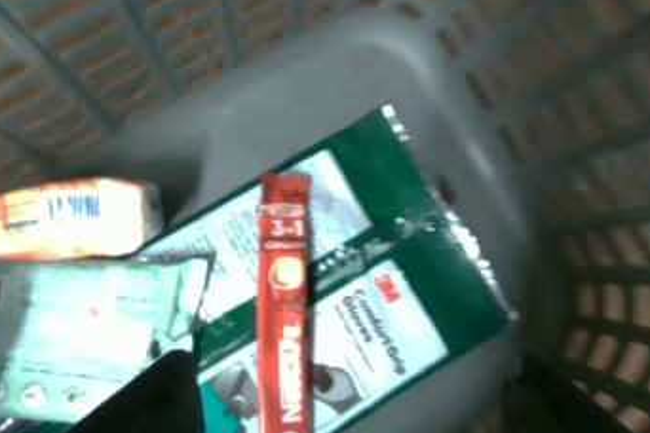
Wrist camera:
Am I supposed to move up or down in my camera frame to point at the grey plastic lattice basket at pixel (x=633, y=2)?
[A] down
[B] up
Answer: B
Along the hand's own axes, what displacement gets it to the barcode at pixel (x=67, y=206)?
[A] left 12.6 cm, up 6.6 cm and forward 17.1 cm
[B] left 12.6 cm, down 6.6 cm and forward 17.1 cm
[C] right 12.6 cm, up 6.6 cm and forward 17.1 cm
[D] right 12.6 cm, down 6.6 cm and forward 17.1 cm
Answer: B
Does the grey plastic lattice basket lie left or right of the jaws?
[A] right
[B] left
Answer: A
